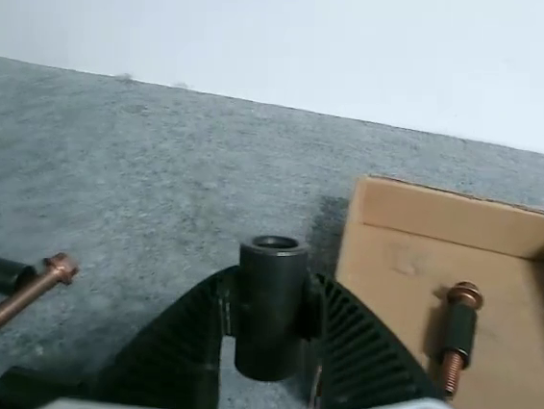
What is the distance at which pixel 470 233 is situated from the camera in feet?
0.98

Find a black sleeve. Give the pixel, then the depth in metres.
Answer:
(269, 259), 0.111 metres

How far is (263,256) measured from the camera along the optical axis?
11.1cm

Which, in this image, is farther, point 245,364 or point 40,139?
point 40,139

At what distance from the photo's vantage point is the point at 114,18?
0.45 m

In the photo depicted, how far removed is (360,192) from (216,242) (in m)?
0.10

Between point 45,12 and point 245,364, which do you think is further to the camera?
point 45,12

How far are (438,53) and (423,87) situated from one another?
35 millimetres

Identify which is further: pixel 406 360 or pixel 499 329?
pixel 499 329

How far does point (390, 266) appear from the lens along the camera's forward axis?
0.939 ft

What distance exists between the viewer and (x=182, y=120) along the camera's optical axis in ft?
1.38

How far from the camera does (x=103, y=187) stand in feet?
1.09

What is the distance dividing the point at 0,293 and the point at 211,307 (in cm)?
19.8

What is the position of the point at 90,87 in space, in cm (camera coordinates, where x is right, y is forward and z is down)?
(-18.7, 45.9, -12.2)

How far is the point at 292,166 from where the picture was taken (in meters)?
0.37

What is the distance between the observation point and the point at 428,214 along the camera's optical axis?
0.981 ft

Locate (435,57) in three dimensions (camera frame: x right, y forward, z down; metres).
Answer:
(0.156, 0.404, -0.140)

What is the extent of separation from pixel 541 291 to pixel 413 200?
0.10 meters
